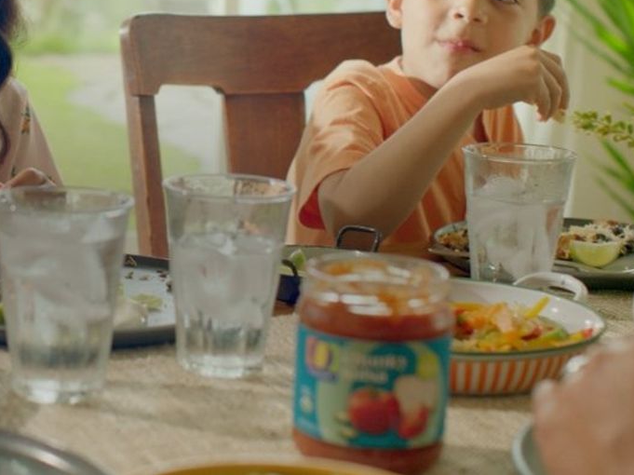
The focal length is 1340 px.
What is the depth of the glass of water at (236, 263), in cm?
99.7
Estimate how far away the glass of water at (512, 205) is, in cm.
129.8
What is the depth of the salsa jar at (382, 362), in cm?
81.2
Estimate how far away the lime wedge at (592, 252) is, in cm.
139.5
